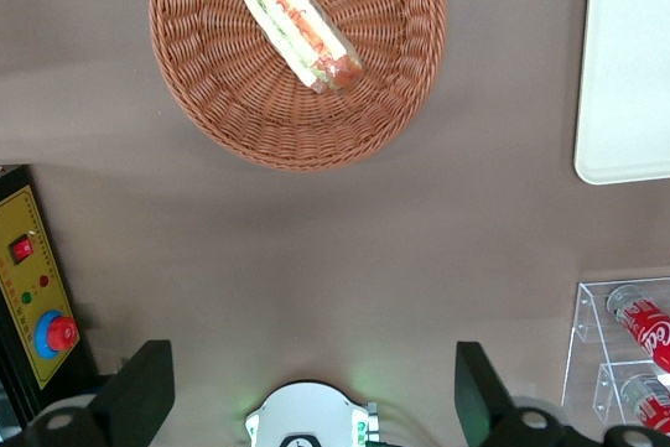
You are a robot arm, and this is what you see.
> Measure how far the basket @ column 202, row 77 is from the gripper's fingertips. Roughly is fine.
I'd put it at 0.43m.
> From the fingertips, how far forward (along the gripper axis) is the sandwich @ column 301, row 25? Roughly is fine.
Looks like 0.30m.
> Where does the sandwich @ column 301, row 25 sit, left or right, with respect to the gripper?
From what I can see, left.
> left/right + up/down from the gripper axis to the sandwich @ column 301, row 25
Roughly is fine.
It's 0.03m to the left and 0.16m up.
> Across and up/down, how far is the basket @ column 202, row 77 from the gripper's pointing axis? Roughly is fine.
The gripper should go 0.15m to the left and 0.12m up.
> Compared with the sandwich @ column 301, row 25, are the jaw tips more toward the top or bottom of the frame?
The jaw tips are nearer the bottom of the frame than the sandwich @ column 301, row 25.
